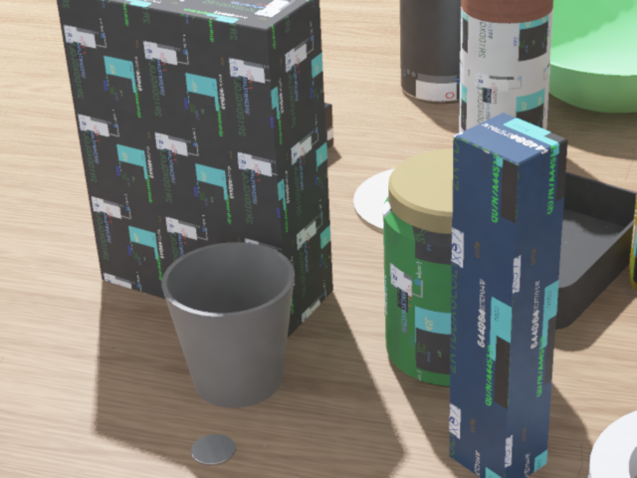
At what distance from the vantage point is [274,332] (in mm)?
738

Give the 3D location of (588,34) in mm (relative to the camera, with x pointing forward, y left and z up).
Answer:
(1155, -246, 186)

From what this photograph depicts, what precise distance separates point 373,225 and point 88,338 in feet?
0.747

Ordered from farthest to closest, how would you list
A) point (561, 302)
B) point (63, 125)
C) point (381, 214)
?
point (63, 125) > point (381, 214) > point (561, 302)

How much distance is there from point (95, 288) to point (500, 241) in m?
0.364

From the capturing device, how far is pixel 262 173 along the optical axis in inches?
30.01

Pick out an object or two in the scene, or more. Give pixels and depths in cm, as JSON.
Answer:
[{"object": "box", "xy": [504, 294], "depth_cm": 62.5}]

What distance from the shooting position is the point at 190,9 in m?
0.739

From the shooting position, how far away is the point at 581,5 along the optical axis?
1155 mm

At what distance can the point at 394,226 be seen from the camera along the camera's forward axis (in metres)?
0.729

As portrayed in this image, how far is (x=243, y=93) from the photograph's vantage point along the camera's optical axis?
0.739 metres

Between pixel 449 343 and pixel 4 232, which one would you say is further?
pixel 4 232

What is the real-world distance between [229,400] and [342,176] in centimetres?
29.0

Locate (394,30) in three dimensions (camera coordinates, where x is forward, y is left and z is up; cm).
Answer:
(124.4, -7.5, 20.5)

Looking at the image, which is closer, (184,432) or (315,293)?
(184,432)

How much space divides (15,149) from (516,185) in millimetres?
590

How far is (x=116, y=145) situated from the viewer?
81.4 centimetres

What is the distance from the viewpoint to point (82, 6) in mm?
770
